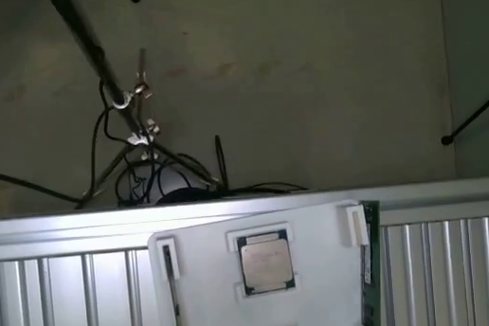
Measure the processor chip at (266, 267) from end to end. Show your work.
Real span ≈ 5.0 cm
Endpoints: (261, 234), (271, 290)
Span in pixels = √((271 - 261)² + (290 - 234)²) = 57 px
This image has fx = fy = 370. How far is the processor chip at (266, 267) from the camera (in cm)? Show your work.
Depth = focal length · real span / span in pixels = 370 · 5.0 / 57 = 32.5 cm
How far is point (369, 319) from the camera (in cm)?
33.0
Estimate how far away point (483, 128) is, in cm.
113.7
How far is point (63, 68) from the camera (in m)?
1.195
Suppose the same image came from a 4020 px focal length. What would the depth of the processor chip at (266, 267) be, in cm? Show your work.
Depth = focal length · real span / span in pixels = 4020 · 5.0 / 57 = 352.6 cm
